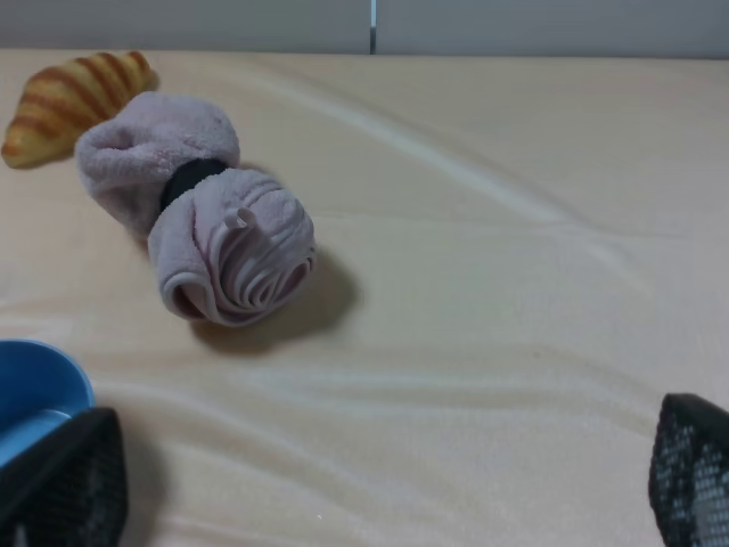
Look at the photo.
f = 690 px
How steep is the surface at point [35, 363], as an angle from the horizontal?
79 deg.
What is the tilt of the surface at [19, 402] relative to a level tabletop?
73 deg.
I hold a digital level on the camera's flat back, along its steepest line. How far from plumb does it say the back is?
50 deg.
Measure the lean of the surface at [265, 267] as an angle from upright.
31 deg.
